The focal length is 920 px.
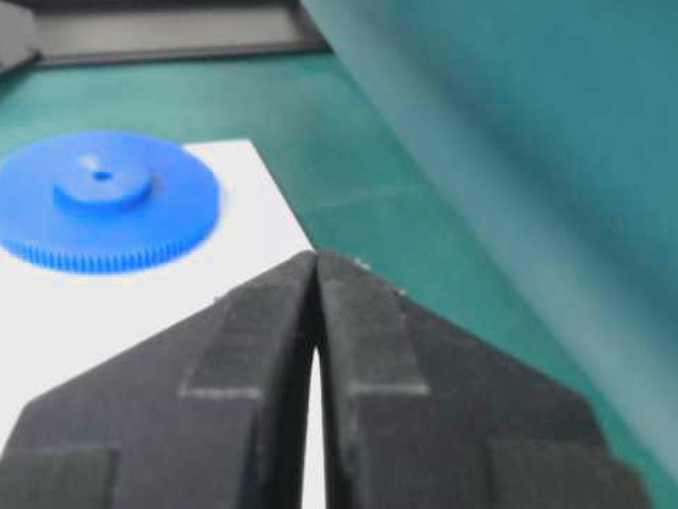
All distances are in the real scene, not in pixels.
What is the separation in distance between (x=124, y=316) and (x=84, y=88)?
0.27m

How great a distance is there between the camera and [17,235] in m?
0.51

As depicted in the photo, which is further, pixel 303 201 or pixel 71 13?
pixel 71 13

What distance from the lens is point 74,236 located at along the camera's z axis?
0.52 meters

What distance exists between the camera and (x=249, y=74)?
2.387 ft

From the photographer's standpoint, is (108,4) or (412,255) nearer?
(412,255)

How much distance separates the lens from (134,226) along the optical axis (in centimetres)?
52.5

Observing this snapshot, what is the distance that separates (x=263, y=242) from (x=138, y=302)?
8.5cm

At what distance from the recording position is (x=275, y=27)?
2.619 feet

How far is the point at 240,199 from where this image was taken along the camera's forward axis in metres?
0.57

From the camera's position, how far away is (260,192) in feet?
1.92

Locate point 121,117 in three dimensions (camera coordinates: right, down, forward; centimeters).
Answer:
(-15.6, -9.8, 65.9)

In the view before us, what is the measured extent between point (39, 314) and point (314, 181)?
21.1cm

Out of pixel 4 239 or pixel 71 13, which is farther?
pixel 71 13

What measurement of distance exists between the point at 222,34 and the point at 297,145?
0.18 meters

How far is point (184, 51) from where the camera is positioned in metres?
0.74

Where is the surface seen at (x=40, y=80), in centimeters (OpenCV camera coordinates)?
(-22.5, -13.1, 69.2)

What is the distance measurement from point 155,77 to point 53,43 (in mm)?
101

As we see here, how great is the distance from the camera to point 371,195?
608 millimetres

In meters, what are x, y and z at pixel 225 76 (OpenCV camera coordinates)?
(-0.089, -0.140, 0.722)

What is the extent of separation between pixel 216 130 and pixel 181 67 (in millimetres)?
100
